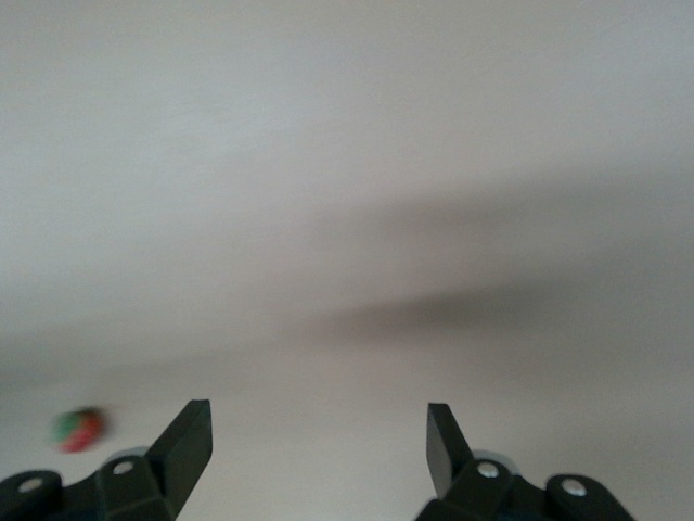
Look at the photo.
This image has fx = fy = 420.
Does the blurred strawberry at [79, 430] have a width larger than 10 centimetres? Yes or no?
No.
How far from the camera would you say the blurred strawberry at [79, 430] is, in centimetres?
35 centimetres.
